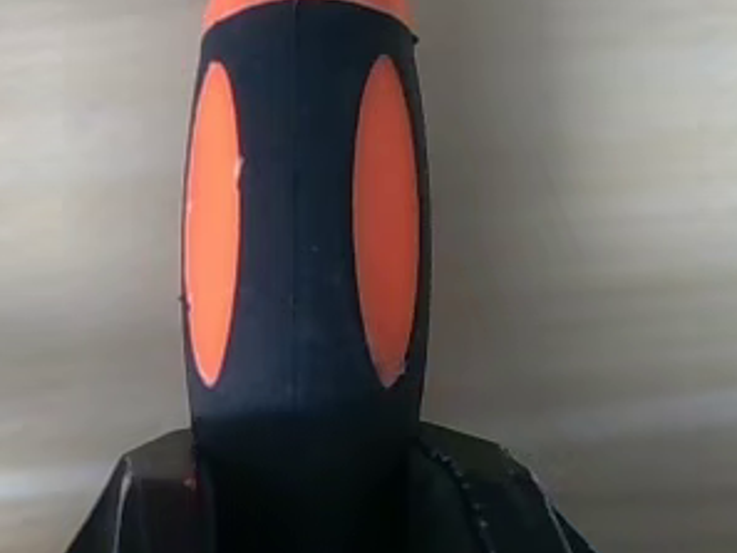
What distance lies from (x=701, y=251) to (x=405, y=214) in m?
0.045

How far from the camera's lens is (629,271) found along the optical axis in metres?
0.120

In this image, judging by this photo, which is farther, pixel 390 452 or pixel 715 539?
pixel 715 539

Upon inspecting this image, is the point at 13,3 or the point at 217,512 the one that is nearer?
the point at 217,512

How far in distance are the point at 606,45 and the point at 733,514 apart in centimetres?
5.7

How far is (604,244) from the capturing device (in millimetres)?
120

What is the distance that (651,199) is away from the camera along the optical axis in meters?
0.123

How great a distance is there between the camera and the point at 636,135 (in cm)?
12.5

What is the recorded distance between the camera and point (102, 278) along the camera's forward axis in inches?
4.30

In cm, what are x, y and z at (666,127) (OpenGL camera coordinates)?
(3.5, 1.7, -12.5)

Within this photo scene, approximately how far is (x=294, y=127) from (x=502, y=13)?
4.7 cm

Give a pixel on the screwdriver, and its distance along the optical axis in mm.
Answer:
(296, 274), 88 mm

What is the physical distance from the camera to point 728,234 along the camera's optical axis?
0.123m

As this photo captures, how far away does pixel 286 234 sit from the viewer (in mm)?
88

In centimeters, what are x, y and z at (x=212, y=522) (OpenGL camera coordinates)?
(-1.3, -2.1, -7.9)

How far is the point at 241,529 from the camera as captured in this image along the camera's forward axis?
8.6 centimetres

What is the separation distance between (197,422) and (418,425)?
0.069ft

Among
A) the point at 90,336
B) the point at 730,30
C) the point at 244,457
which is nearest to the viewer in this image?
the point at 244,457
